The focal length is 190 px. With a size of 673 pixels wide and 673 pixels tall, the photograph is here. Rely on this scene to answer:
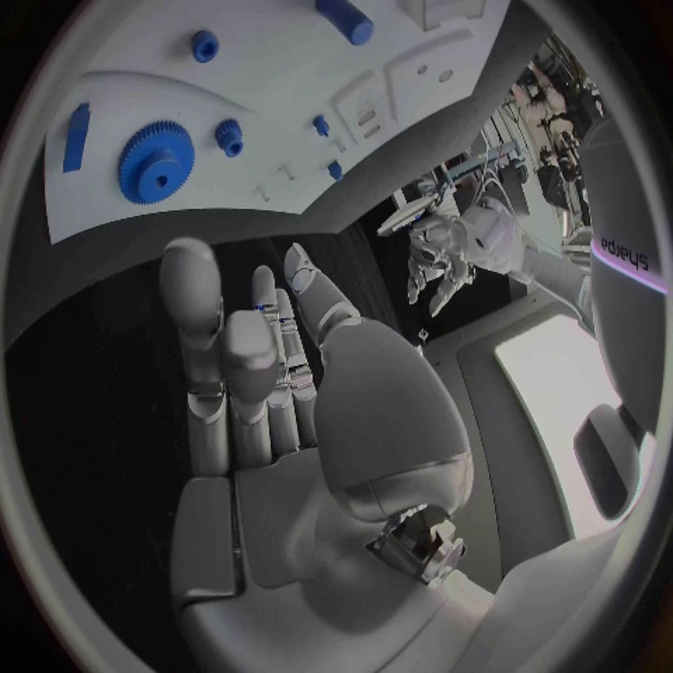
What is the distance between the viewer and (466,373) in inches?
77.60

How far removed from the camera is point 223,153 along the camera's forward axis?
0.412ft

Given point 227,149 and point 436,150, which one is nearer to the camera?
point 227,149

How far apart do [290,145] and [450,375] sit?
2.59m

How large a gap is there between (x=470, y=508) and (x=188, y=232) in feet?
6.17

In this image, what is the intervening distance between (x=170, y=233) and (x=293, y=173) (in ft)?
0.57

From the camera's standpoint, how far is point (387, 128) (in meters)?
0.21

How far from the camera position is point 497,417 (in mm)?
1314

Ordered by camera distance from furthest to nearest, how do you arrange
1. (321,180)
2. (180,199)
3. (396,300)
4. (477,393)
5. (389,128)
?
(396,300) → (477,393) → (321,180) → (389,128) → (180,199)

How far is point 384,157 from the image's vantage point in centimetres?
32.2

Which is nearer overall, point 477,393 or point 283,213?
point 283,213

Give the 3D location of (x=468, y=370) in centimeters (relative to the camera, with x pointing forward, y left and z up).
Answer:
(197.0, -171.0, -34.8)

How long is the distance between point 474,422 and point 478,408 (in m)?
0.15

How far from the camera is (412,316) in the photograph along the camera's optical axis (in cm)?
285.3

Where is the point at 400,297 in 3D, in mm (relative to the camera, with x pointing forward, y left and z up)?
(2830, -1081, 481)

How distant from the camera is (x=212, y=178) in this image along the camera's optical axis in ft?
0.47

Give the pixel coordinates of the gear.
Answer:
(156, 161)

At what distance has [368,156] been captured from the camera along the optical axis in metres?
0.29
